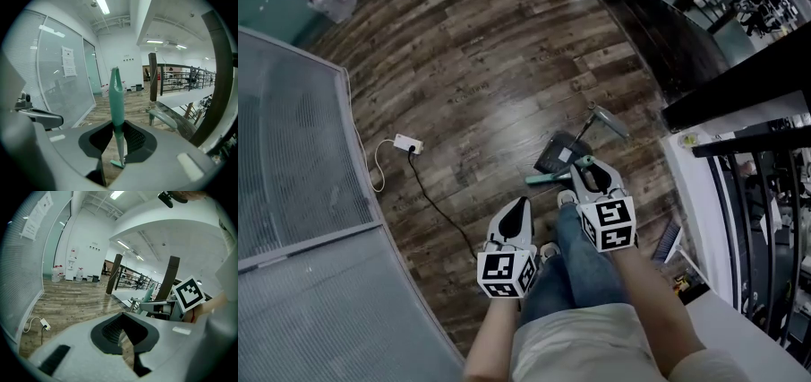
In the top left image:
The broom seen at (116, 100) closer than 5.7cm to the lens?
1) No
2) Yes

1)

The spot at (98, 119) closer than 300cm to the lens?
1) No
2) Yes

2)

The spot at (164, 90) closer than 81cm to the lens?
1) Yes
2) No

2)

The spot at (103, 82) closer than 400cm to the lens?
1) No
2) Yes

2)

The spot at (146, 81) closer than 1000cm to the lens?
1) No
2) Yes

2)

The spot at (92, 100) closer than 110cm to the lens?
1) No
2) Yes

1)

